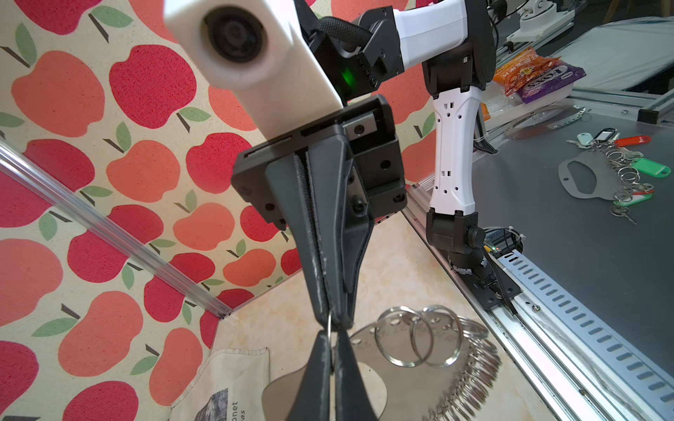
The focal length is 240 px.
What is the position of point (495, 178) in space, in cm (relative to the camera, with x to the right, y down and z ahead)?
(42.5, -6.7, 60.9)

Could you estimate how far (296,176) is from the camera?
121 millimetres

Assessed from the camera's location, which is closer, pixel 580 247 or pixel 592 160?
pixel 580 247

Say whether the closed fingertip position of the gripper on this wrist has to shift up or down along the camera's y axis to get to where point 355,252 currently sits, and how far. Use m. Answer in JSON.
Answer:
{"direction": "up", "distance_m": 0.027}

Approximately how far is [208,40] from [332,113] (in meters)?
0.068

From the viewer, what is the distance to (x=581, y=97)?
2.114 ft

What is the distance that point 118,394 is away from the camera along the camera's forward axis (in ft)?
1.731

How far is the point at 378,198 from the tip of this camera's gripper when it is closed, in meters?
0.088

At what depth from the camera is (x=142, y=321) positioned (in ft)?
2.103

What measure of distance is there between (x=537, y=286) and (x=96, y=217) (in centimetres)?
102.1

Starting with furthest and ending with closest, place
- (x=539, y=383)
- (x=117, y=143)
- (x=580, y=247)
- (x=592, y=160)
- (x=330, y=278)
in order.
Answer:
1. (x=117, y=143)
2. (x=592, y=160)
3. (x=580, y=247)
4. (x=539, y=383)
5. (x=330, y=278)

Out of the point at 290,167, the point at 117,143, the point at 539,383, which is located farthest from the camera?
the point at 117,143

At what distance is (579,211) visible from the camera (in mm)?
454

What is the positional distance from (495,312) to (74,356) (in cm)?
84.6

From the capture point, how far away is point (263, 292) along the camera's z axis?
2.879 feet

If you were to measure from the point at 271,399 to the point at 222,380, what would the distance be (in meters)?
0.115

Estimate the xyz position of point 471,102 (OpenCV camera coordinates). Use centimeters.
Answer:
(21.7, -15.1, 36.6)

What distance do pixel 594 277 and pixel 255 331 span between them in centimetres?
75.4

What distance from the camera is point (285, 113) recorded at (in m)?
0.130

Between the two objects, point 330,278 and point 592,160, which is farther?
point 592,160

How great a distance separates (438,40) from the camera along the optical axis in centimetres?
30.9

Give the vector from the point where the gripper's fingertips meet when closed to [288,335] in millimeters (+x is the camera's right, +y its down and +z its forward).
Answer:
(-113, 264, 521)

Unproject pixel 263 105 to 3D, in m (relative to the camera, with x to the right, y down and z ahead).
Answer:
(-0.036, -0.050, 0.124)

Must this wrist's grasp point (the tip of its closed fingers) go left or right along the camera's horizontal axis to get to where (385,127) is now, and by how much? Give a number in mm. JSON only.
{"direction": "right", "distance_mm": 33}

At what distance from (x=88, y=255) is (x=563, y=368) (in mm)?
996

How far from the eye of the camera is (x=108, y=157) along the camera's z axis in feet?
1.919

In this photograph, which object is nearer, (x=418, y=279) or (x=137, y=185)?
(x=418, y=279)
